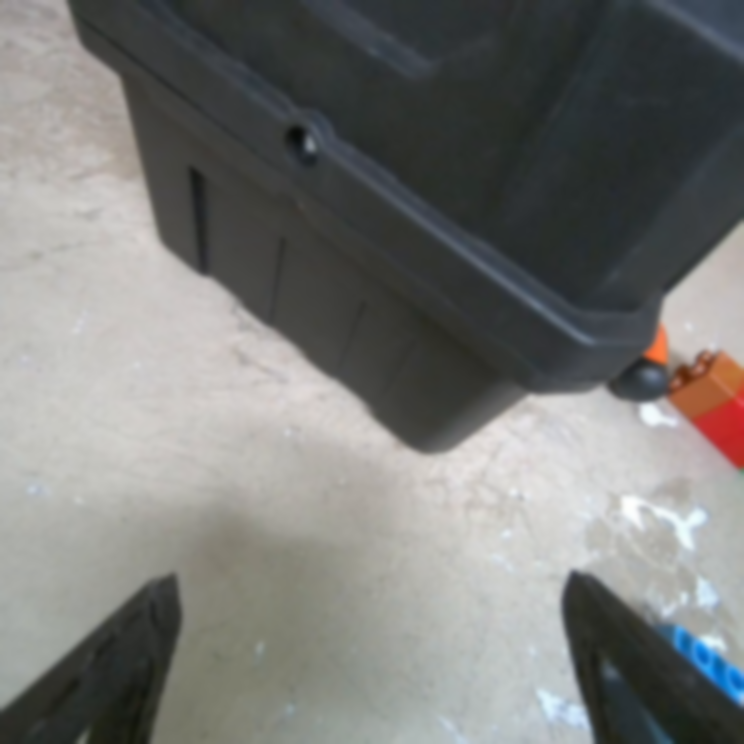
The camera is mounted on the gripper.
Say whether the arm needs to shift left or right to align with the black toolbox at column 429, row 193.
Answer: right
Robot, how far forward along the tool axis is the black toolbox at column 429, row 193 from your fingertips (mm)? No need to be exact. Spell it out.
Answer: fifty-two millimetres
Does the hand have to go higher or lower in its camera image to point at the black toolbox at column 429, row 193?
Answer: up
